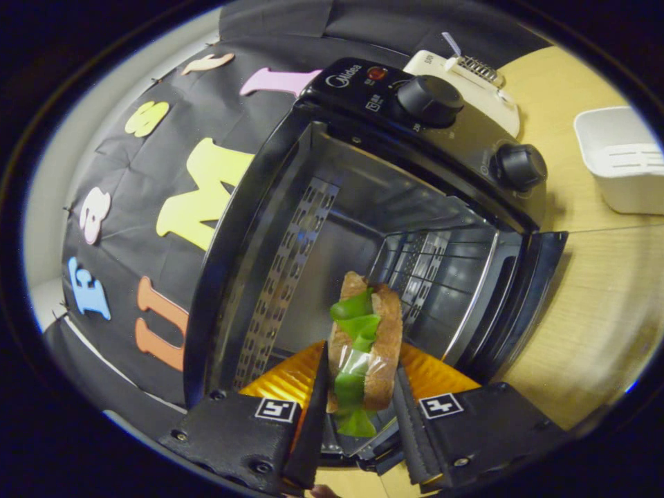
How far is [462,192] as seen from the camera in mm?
109

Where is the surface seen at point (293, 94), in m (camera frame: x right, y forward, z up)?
(-0.131, 0.529, 0.548)

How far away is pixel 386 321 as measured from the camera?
10.5cm

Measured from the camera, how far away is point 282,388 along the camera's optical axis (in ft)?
0.25

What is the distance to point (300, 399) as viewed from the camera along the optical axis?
0.07m

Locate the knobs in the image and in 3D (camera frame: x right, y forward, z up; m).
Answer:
(430, 101), at (0.045, 0.076, 0.081)

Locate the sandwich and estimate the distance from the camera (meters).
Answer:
[363,352], 0.098 meters

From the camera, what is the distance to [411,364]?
0.09 metres

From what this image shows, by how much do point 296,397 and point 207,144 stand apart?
0.74 meters

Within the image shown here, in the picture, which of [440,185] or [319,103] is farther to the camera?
[440,185]

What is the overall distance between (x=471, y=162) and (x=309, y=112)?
8.9cm

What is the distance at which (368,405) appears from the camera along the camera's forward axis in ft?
0.28

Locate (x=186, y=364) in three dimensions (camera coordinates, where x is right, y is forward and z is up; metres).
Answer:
(-0.077, 0.081, -0.066)

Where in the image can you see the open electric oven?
(384, 228)

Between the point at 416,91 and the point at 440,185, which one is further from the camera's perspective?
the point at 440,185

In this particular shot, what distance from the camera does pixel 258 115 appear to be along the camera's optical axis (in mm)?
538

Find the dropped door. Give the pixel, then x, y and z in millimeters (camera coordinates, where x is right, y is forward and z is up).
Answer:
[510,298], at (120, 112, -38)

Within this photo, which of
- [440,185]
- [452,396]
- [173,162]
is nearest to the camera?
[452,396]

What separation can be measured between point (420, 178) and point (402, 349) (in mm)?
112

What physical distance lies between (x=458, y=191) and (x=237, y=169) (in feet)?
1.93

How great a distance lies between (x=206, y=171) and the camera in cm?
54.1
